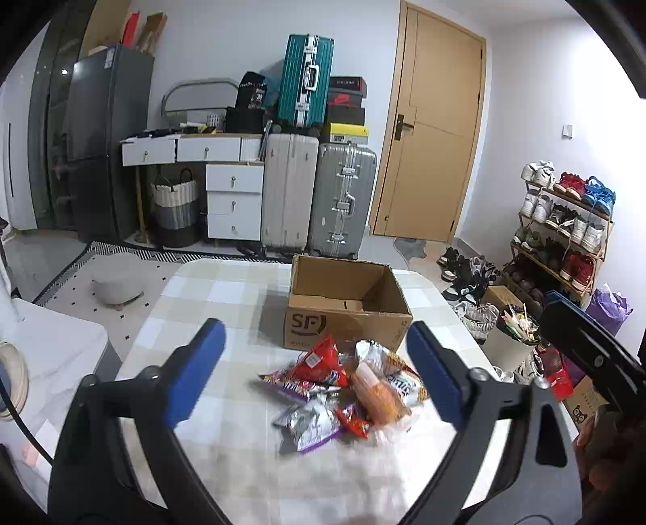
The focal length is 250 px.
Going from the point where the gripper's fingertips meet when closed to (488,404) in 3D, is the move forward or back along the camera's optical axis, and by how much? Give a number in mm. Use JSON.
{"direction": "back", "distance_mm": 50}

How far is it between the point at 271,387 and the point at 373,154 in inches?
62.43

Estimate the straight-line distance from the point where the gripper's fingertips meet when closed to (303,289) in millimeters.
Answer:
520

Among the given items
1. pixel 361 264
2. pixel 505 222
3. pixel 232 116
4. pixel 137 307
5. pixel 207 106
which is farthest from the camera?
pixel 505 222

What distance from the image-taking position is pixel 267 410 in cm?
36.6

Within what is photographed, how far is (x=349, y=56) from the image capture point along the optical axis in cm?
177.3

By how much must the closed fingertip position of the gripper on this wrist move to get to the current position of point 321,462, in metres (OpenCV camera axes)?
(0.007, 0.293, 0.161)

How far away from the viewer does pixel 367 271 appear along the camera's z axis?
0.621 meters

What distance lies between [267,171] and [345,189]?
551 millimetres

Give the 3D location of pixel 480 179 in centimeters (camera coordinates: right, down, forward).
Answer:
(209.0, -97.6, 258.7)

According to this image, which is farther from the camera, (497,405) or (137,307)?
(137,307)

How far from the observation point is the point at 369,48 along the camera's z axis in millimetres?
1750

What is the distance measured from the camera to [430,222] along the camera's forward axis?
2.786 metres

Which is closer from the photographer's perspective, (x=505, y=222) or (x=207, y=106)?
(x=207, y=106)

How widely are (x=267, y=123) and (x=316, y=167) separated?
47.4cm

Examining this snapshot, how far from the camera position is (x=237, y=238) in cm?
186.1

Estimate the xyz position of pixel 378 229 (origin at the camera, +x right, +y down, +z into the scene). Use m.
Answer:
(0.691, -0.288, 2.743)

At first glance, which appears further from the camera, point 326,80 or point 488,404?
point 326,80

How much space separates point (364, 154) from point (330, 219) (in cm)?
52.3

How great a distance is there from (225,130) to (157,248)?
1133mm

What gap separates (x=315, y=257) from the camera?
607 millimetres

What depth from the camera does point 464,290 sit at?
1849 millimetres

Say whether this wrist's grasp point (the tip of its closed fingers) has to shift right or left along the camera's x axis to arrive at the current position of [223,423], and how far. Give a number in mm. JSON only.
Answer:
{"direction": "left", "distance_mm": 157}

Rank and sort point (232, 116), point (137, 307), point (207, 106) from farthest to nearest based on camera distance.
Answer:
1. point (207, 106)
2. point (232, 116)
3. point (137, 307)

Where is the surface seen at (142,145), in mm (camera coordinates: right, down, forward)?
(-1339, -836, 1407)

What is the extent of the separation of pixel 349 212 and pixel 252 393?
4.998ft

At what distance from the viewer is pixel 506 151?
6.810 ft
